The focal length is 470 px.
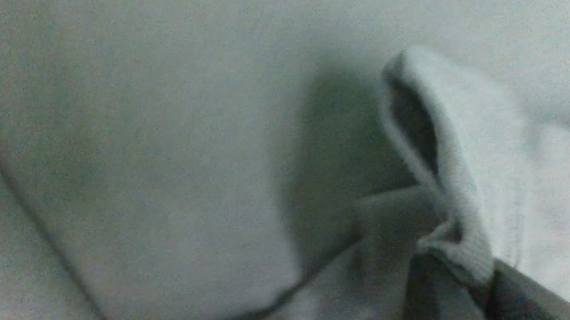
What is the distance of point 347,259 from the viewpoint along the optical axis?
0.167 m

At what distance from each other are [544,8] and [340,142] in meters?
0.103

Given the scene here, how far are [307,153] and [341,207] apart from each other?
0.076 feet

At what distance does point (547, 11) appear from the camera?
19.3 cm

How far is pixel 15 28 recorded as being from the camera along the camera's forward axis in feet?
0.457

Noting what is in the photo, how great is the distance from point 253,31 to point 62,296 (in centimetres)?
10.4

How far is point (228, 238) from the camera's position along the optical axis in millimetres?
159

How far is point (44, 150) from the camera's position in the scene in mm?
142

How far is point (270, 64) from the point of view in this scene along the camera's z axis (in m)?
0.162

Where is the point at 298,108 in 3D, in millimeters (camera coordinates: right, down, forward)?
(5, -18, 165)

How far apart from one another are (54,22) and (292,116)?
3.12 inches

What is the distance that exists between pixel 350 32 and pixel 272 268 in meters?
0.088

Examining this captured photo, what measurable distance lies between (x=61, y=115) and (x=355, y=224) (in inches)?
4.09

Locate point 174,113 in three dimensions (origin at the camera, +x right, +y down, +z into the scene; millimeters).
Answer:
(-36, -15, 153)

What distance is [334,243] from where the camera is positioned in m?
0.169

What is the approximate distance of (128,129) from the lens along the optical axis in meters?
0.149

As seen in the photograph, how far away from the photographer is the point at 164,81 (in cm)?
15.2

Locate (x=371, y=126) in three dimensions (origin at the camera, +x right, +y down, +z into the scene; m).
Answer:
(0.032, -0.012, 0.173)
